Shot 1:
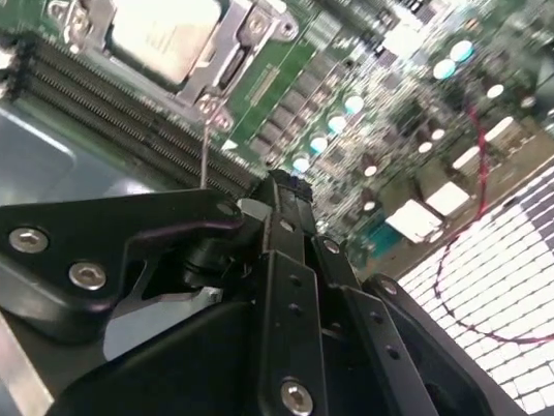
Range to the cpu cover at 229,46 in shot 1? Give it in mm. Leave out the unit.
187
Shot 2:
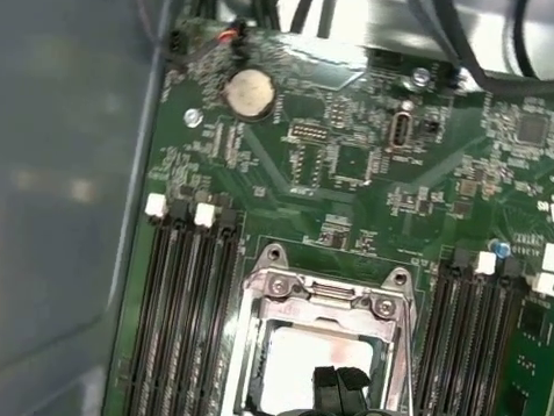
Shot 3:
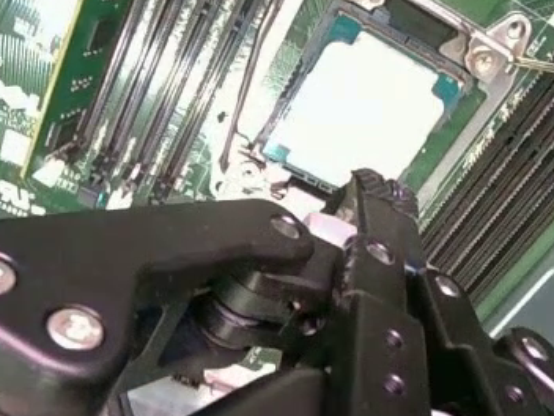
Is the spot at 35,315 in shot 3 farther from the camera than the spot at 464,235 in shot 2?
nope
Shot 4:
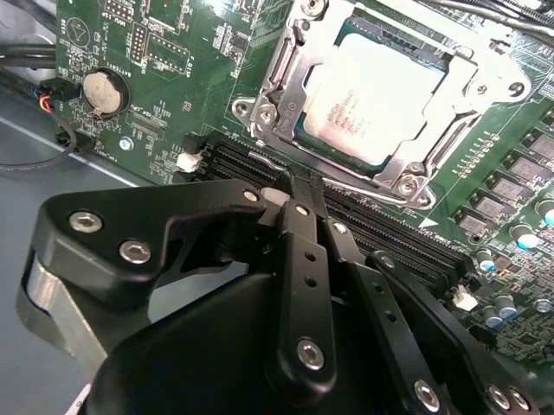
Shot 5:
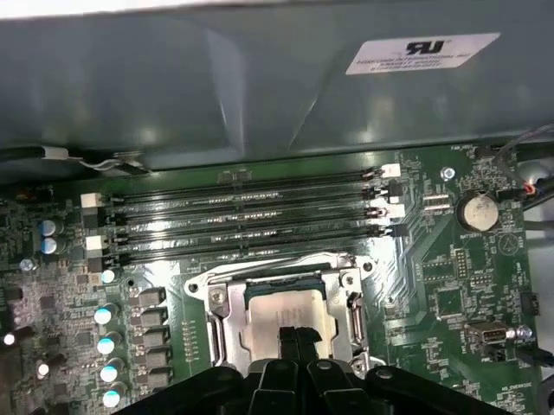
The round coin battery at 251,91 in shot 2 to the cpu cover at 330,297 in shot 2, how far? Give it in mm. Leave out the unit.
94
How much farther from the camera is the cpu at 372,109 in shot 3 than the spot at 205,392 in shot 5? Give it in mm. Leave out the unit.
99
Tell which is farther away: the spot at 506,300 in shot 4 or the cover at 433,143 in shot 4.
spot at 506,300 in shot 4
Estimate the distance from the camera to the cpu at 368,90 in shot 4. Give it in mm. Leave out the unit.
133
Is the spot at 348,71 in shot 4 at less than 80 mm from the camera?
nope
